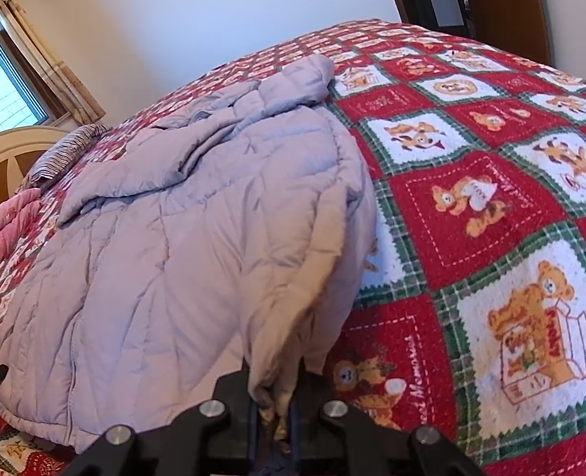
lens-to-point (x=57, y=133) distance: 55.3 inches
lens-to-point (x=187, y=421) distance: 2.5 inches
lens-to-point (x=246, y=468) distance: 2.3 inches
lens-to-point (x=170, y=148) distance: 12.7 inches
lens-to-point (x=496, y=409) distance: 3.4 inches
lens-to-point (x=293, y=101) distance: 12.4 inches
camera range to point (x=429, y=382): 4.5 inches
